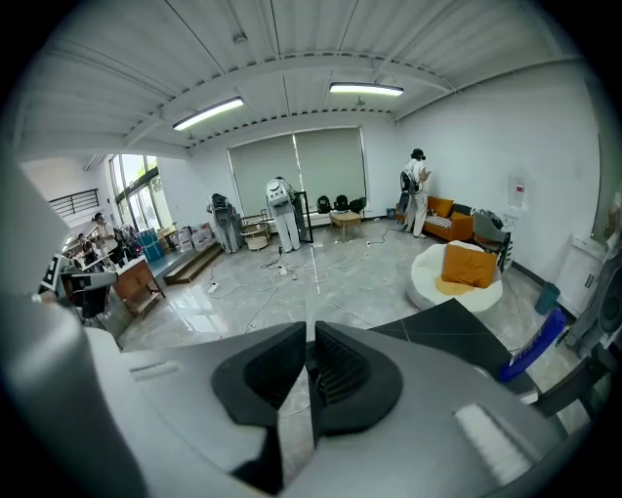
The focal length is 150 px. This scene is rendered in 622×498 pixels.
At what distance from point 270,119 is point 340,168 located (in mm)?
2167

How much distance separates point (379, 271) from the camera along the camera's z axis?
1.804m

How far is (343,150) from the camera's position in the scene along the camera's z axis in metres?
3.437

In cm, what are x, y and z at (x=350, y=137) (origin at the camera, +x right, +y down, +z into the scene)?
(103.8, -295.3, 328.9)

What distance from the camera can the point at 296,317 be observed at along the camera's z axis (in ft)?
4.485

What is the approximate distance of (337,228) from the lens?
3.662 m

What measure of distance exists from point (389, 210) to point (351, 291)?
3.309 metres

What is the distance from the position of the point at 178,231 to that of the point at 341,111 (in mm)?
5509

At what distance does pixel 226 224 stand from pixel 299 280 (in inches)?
89.63

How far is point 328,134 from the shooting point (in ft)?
10.677

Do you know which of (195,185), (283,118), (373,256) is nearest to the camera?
(373,256)

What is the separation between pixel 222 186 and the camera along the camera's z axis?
11.539 feet

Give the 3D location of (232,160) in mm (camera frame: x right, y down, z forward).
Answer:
(-2112, -2398, 3371)

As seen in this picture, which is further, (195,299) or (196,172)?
(196,172)

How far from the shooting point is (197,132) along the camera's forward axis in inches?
90.51

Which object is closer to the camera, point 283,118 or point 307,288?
point 307,288

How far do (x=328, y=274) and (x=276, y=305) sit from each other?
2.537 ft

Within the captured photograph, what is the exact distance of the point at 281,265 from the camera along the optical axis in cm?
241.1

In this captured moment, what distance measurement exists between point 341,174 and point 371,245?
2280mm

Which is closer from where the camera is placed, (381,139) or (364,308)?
(364,308)

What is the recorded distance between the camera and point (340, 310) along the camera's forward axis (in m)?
1.366

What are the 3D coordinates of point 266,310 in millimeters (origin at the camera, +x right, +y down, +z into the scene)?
(-491, 670, 1516)

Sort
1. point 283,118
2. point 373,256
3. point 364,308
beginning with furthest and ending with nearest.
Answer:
1. point 283,118
2. point 373,256
3. point 364,308
